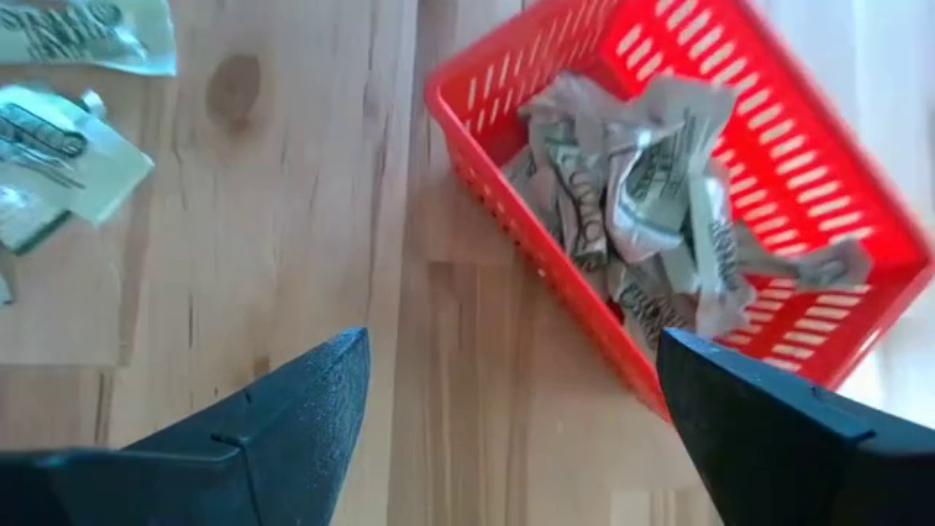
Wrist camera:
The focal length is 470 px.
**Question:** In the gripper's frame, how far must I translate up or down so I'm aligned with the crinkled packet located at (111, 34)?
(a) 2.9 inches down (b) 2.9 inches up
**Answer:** b

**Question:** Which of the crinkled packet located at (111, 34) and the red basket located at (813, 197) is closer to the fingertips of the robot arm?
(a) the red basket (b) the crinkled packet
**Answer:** a

